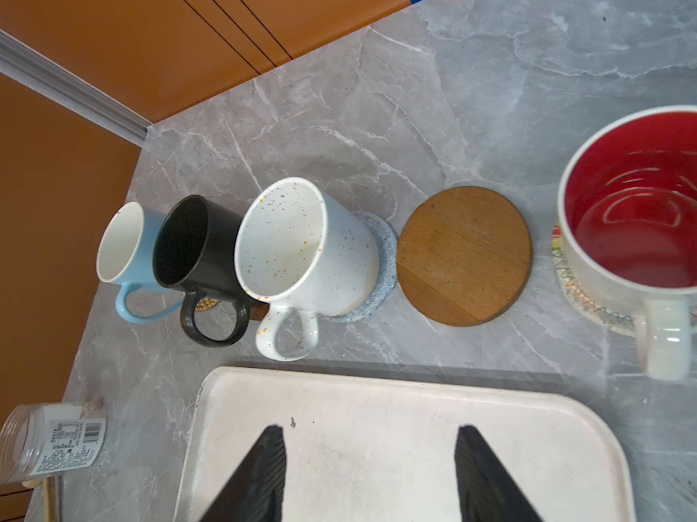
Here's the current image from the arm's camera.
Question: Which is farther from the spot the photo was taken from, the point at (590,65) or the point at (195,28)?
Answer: The point at (195,28)

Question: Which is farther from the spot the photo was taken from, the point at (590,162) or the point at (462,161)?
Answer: The point at (462,161)

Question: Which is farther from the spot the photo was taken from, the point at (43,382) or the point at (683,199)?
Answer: The point at (43,382)

